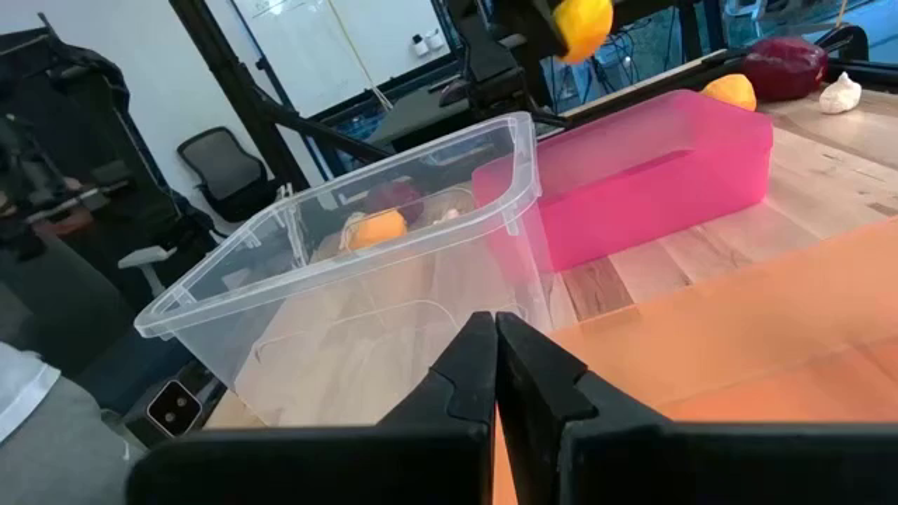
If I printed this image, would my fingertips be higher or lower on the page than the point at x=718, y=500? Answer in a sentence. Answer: The fingertips are higher in the image.
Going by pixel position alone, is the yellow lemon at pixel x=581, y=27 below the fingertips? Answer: No.
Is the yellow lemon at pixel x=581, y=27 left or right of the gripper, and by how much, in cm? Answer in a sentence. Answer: With respect to the gripper tips, the lateral displacement of the yellow lemon at pixel x=581, y=27 is 10.2 cm right.
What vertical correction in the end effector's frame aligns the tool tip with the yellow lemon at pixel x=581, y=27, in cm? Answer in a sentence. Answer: In the gripper's frame, the vertical correction needed to align with the yellow lemon at pixel x=581, y=27 is 10.5 cm up.
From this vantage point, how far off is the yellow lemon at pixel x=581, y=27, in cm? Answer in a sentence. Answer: The yellow lemon at pixel x=581, y=27 sits 41.9 cm from the camera.
